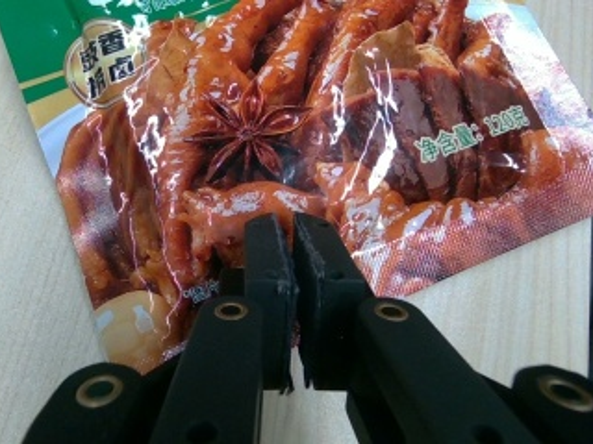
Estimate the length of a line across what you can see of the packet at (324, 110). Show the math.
True span ~ 16.1 cm
Edge pixels: (58, 189), (547, 45)
Apparent span = sqrt((547 - 58)**2 + (189 - 45)**2) = 510 px
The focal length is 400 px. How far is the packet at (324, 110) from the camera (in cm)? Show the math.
Distance from the camera = focal length * true span / apparent span = 400 * 16.1 / 510 = 12.6 cm
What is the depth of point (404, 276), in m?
0.112
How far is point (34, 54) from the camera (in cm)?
11.2
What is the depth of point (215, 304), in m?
0.070
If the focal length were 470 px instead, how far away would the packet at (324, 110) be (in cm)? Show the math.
Distance from the camera = focal length * true span / apparent span = 470 * 16.1 / 510 = 14.8 cm
